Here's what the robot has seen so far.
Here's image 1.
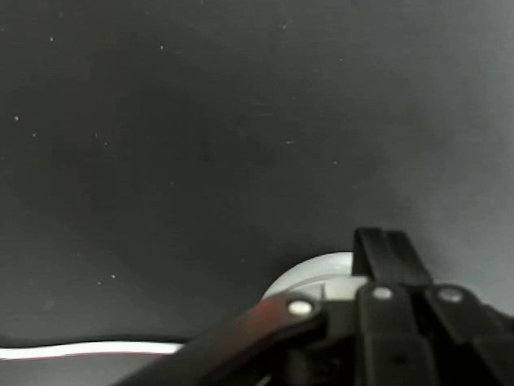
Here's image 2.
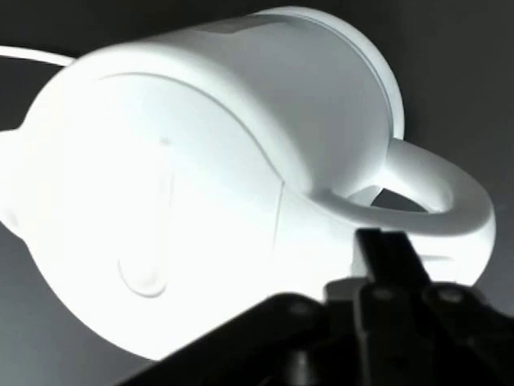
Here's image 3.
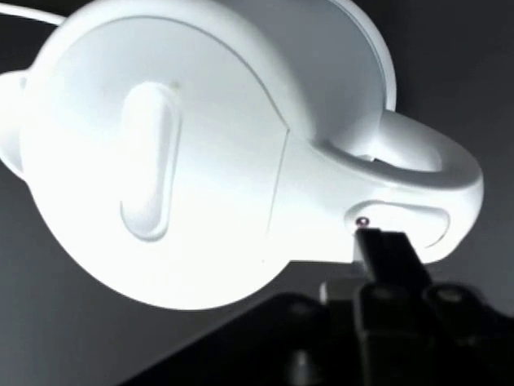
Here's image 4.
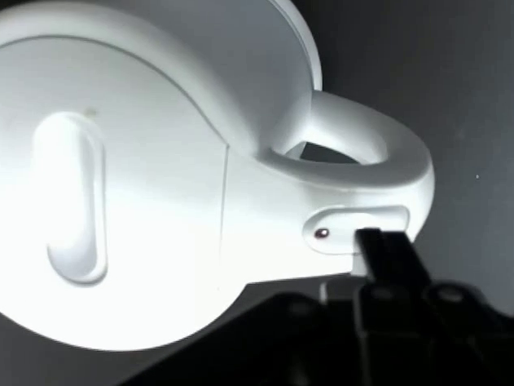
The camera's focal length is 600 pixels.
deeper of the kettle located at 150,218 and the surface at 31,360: The surface at 31,360.
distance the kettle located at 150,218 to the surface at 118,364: 12 inches.
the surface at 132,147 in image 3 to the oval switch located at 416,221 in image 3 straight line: 4 inches.
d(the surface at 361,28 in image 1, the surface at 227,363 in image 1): 10 inches.
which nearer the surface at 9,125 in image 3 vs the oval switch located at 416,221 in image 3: The oval switch located at 416,221 in image 3.
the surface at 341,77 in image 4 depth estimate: 14 inches.
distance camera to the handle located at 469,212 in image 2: 9 inches.
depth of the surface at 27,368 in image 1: 18 inches.
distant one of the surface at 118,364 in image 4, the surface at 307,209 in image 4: The surface at 118,364 in image 4.
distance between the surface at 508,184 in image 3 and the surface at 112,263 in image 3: 9 inches.
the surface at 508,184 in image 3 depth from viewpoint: 14 inches.
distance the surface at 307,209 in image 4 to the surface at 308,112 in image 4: 5 inches.
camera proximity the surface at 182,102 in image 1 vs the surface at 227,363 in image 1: The surface at 227,363 in image 1.
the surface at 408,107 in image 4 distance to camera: 14 inches.
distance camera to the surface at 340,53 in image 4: 13 inches.
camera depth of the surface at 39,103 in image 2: 9 inches.
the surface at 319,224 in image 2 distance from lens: 8 inches.
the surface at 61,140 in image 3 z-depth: 9 inches.
